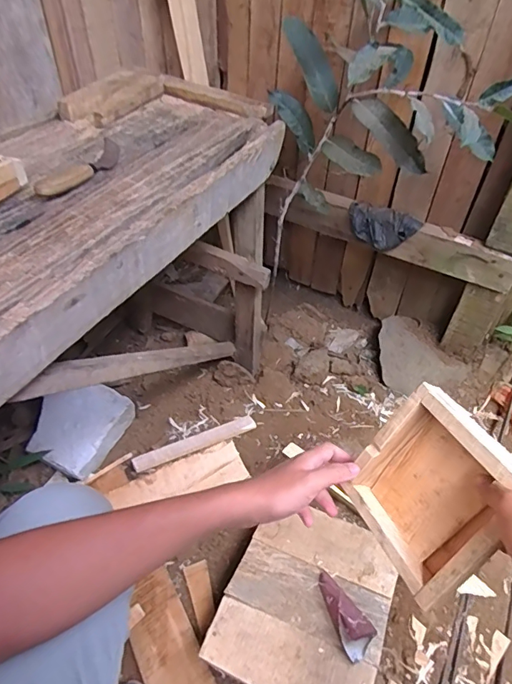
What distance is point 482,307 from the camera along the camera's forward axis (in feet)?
3.511

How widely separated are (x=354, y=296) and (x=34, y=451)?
36.97 inches

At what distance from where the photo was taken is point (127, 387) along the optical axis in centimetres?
119.8

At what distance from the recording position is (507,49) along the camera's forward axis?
32.15 inches

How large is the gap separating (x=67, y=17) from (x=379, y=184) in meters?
0.705

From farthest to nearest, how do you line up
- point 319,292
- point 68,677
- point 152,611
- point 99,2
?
point 319,292 → point 99,2 → point 152,611 → point 68,677

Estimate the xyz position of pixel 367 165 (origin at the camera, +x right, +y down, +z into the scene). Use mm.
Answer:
(199, -313, 817)

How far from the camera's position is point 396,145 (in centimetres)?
76.2

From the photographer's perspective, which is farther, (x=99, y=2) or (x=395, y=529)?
(x=99, y=2)

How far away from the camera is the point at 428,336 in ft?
4.118

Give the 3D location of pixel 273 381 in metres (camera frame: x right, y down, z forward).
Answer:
(0.045, 0.100, 1.160)

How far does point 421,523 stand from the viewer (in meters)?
0.455

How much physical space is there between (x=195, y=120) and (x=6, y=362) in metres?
0.526

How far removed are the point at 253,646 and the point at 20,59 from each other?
38.65 inches

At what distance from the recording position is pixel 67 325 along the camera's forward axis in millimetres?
518

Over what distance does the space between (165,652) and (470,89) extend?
3.746ft

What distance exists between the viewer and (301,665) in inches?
24.25

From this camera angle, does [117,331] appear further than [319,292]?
No

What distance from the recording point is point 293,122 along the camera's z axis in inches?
34.23

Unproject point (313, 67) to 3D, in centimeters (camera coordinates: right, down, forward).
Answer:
(10.4, -48.6, 82.1)

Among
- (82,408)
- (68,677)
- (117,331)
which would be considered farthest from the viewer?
(117,331)

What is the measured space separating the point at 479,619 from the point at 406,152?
0.808m

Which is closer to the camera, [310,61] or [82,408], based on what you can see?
[310,61]
